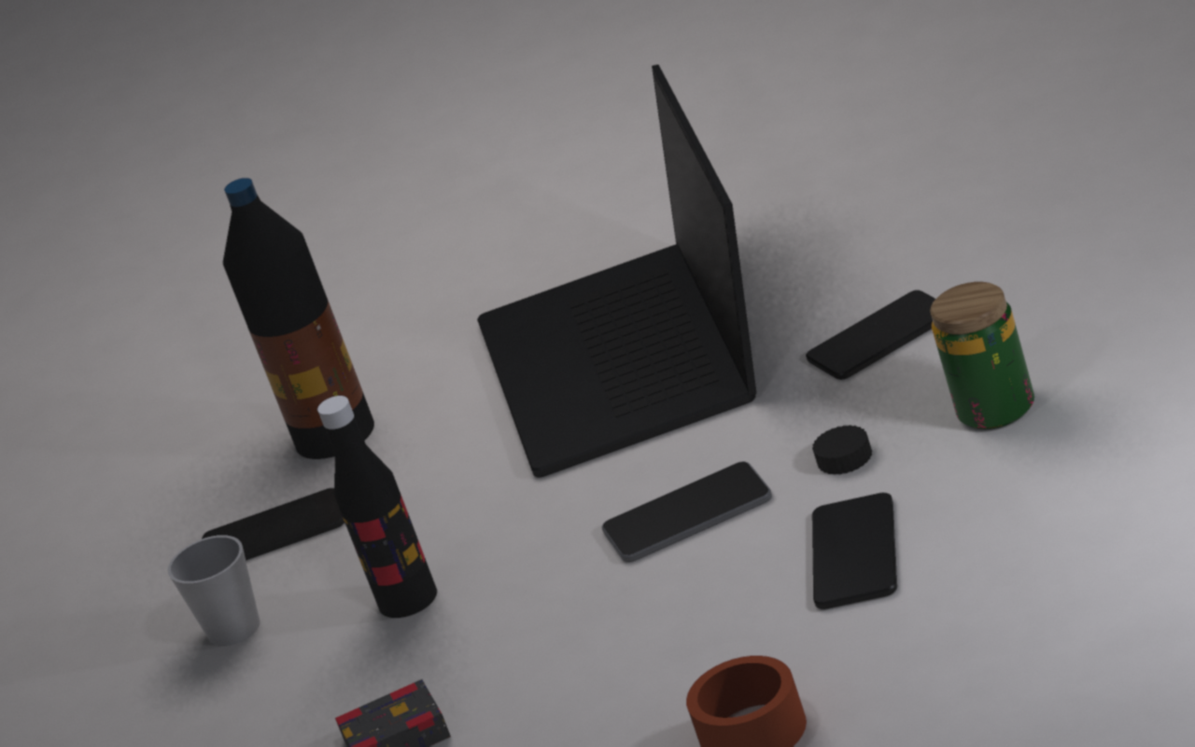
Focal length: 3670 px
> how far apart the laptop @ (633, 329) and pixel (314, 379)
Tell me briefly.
Between the laptop @ (633, 329) and pixel (314, 379), the distance is 0.34 metres.
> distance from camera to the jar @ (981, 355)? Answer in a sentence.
Seen from the camera, the jar @ (981, 355) lies at a depth of 3.47 metres.
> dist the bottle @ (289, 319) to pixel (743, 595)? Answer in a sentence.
The segment joining the bottle @ (289, 319) and pixel (743, 595) has a length of 0.62 metres.
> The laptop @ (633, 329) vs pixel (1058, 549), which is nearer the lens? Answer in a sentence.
Checking the laptop @ (633, 329) against pixel (1058, 549), the one with less depth is pixel (1058, 549).
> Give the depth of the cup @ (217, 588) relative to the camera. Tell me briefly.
The camera is separated from the cup @ (217, 588) by 3.54 metres.
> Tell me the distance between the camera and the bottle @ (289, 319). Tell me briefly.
Measured from the camera, the bottle @ (289, 319) is 3.75 metres away.
